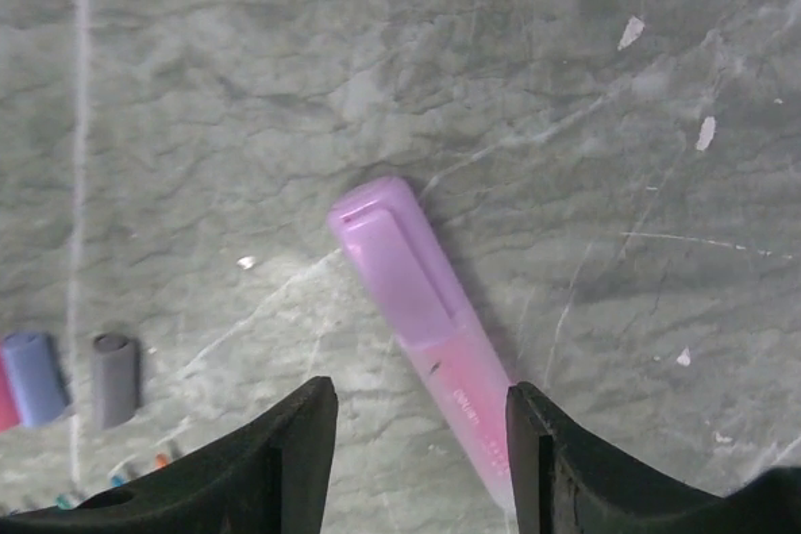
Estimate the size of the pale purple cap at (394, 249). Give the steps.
True size ≈ 4.6 cm
Opposite edges: (358, 187), (447, 338)
Apparent size = √((447 - 358)² + (338 - 187)²) = 175 px
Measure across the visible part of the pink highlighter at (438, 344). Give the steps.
True size ≈ 2.2 cm
Opposite edges: (410, 361), (480, 322)
Apparent size = √((480 - 410)² + (361 - 322)²) = 80 px
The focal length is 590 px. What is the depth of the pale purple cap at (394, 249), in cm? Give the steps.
Distance from the camera = focal length · true size / apparent size = 590 · 4.6 / 175 = 15.5 cm
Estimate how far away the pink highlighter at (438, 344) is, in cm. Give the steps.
Distance from the camera = focal length · true size / apparent size = 590 · 2.2 / 80 = 16.2 cm
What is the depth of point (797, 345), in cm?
17.5
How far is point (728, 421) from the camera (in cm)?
19.0
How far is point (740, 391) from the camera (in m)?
0.184
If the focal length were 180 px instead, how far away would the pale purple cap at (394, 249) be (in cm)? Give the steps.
Distance from the camera = focal length · true size / apparent size = 180 · 4.6 / 175 = 4.7 cm
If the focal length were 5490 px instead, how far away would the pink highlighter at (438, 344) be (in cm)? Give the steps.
Distance from the camera = focal length · true size / apparent size = 5490 · 2.2 / 80 = 151.0 cm
